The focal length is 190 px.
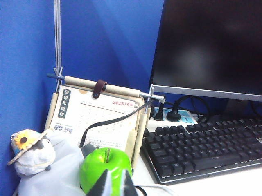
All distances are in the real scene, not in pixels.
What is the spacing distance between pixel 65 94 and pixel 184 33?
269 millimetres

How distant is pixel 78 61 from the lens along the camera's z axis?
0.53 meters

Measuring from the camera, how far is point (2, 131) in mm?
256

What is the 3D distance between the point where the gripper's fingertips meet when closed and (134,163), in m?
0.28

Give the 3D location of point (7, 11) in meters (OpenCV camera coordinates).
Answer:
(-0.170, -0.117, 0.248)

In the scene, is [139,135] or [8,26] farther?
[139,135]

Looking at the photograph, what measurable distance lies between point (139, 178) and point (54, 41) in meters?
0.39

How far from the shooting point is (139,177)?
0.35 meters

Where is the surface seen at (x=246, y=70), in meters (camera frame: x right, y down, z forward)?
(0.253, -0.064, 0.424)

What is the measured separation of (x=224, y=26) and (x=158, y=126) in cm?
26.8

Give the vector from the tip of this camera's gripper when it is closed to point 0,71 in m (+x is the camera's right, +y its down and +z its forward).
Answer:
(-0.165, -0.072, 0.147)

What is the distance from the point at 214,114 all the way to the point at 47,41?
52.3cm

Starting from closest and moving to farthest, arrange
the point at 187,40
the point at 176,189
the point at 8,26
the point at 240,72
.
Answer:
1. the point at 8,26
2. the point at 176,189
3. the point at 187,40
4. the point at 240,72

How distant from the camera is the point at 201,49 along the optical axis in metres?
0.39

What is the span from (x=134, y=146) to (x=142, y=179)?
63mm

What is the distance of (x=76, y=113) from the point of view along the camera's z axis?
0.37m

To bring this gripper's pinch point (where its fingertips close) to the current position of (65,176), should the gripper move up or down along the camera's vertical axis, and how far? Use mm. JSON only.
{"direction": "down", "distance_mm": 79}

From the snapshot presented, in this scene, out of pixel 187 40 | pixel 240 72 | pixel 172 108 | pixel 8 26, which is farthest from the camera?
pixel 172 108

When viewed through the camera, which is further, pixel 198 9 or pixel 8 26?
pixel 198 9

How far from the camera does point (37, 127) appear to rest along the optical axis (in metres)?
0.39

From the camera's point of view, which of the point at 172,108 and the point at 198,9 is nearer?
the point at 198,9

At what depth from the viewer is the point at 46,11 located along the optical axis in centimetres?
39.8

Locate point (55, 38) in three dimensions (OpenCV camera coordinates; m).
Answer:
(-0.203, -0.153, 0.478)

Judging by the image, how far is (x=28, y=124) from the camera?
342 mm

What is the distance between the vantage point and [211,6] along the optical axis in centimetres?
35.7

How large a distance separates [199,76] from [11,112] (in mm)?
364

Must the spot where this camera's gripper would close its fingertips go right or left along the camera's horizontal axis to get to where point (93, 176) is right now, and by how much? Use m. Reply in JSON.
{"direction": "left", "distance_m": 0.049}
